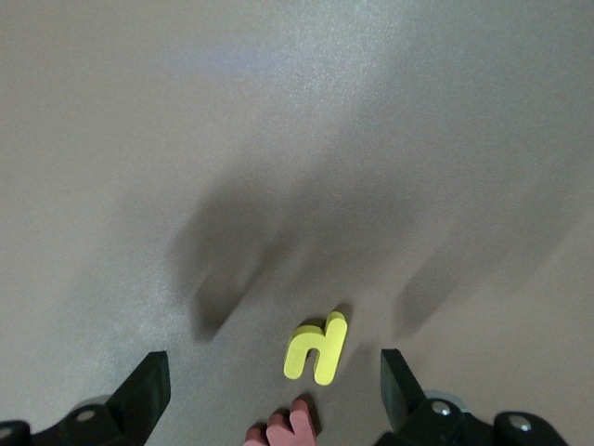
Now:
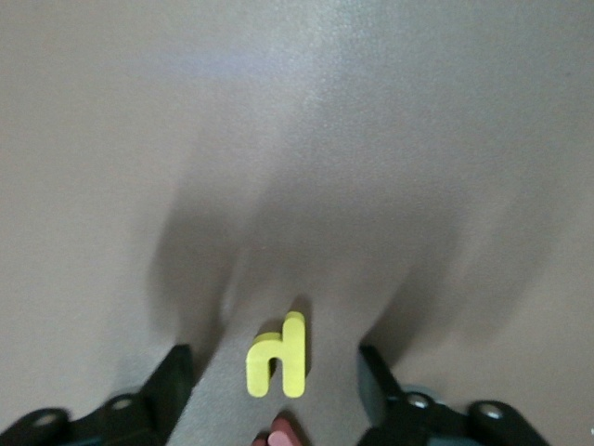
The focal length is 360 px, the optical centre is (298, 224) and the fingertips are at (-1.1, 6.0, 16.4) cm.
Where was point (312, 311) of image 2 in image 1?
[353, 313]
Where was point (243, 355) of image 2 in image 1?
[284, 340]
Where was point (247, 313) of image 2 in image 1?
[293, 305]
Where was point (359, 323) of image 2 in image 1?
[393, 326]
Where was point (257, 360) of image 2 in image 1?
[299, 348]
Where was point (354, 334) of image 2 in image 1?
[387, 335]
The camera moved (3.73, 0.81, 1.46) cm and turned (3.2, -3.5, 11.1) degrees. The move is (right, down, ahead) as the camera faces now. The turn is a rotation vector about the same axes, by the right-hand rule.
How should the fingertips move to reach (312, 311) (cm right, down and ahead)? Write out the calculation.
Same point in image 1: (353, 313)
Lens distortion: small
Corrected for the turn = (353, 313) rotated by (-3.2, 3.5, -11.1) degrees = (395, 321)
Shift in x = 395 − 312 = 83 px
Pixels from centre = 395 − 298 = 97 px
Depth = (focal length × move right − pixels from centre × move ahead) / shift = (360 × 3.73 − 97 × 1.46) / 83 = (1342.8 − 141.62) / 83 = 1201.18 / 83 = 14.5 cm
Right of the camera = (x − centre x) × depth / focal length = (312 − 298) × 14.5 / 360 = 0.6 cm
Down from the camera = (y − centre y) × depth / focal length = (311 − 224) × 14.5 / 360 = 3.5 cm
From the fingertips = (right, down, depth) − fingertips = (0.6, 3.5, 14.5) − (-1.1, 6.0, 16.4) = (1.7, -2.5, -1.9) cm
If I closed now, would that point be between the fingertips? no
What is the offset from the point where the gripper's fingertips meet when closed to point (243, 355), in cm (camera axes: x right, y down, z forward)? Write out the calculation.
Same point in image 1: (284, 340)
Lens distortion: small
Corrected for the turn = (284, 340) rotated by (-3.2, 3.5, -11.1) degrees = (331, 361)
Shift in x = 331 − 243 = 88 px
Pixels from centre = 331 − 298 = 33 px
Depth = (focal length × move right − pixels from centre × move ahead) / shift = (360 × 3.73 − 33 × 1.46) / 88 = (1342.8 − 48.18) / 88 = 1294.62 / 88 = 14.7 cm
Right of the camera = (x − centre x) × depth / focal length = (243 − 298) × 14.7 / 360 = -2.2 cm
Down from the camera = (y − centre y) × depth / focal length = (355 − 224) × 14.7 / 360 = 5.3 cm
From the fingertips = (right, down, depth) − fingertips = (-2.2, 5.3, 14.7) − (-1.1, 6.0, 16.4) = (-1.1, -0.7, -1.7) cm
If I closed now, would that point be between the fingertips? yes
